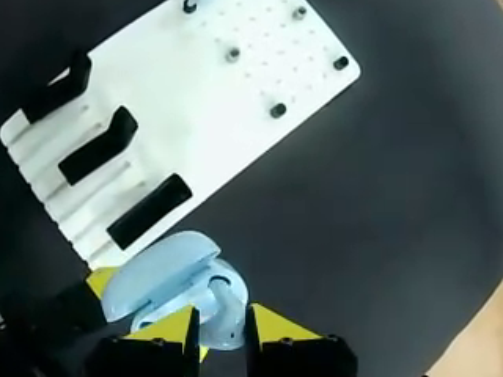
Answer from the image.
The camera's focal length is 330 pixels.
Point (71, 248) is 0.000 m above the work surface.
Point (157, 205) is 0.028 m above the work surface.
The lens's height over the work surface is 0.266 m.
